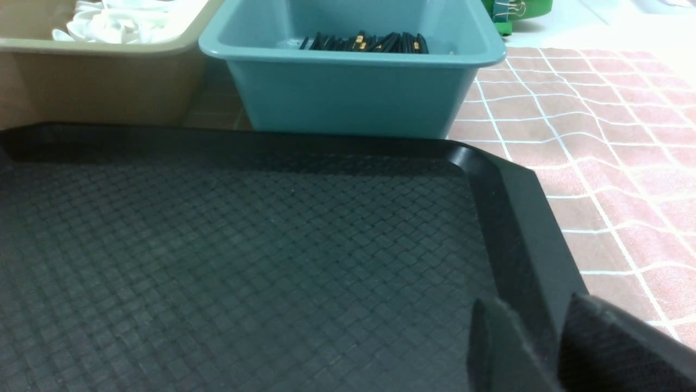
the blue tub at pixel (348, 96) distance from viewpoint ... 0.39 meters.
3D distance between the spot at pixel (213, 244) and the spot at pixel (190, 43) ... 0.16 meters.
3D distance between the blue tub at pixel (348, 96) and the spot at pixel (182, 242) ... 0.17 meters.
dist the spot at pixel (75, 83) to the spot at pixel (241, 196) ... 0.16 meters.
